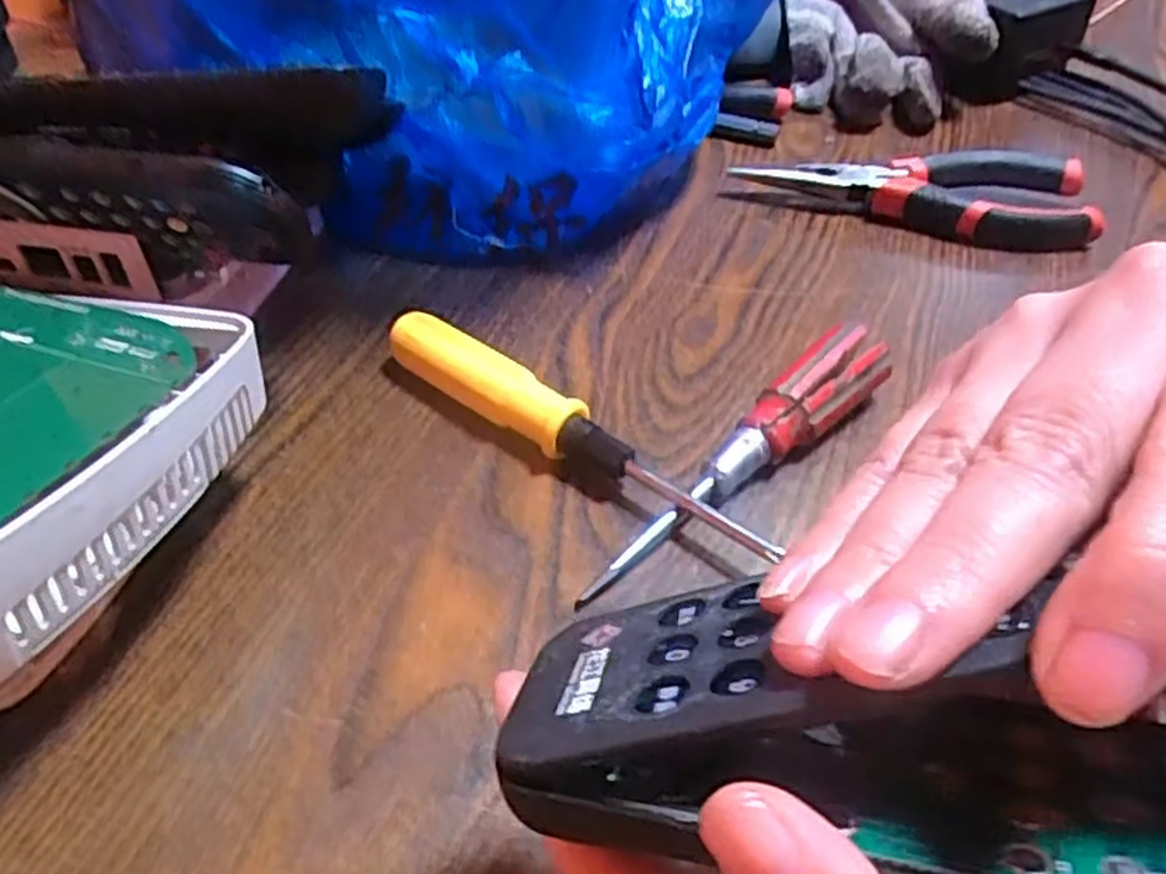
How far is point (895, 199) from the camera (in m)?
0.388
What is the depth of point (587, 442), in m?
0.275
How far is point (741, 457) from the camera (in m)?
0.266
